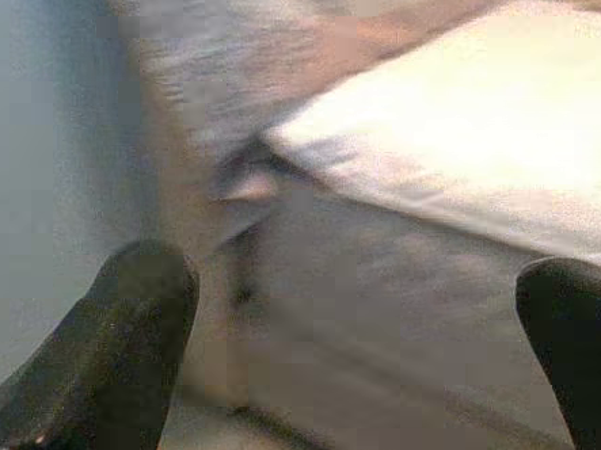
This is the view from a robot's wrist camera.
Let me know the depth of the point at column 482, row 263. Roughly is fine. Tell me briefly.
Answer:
I'd estimate 0.62 m.
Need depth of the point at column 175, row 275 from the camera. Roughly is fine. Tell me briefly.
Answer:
It's 0.09 m away.
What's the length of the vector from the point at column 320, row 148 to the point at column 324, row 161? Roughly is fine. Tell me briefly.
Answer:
About 0.02 m apart.
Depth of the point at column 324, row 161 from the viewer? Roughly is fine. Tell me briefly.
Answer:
I'd say 0.69 m.
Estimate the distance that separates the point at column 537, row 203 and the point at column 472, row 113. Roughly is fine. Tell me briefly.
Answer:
About 0.18 m apart.
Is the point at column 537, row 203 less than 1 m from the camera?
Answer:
Yes.
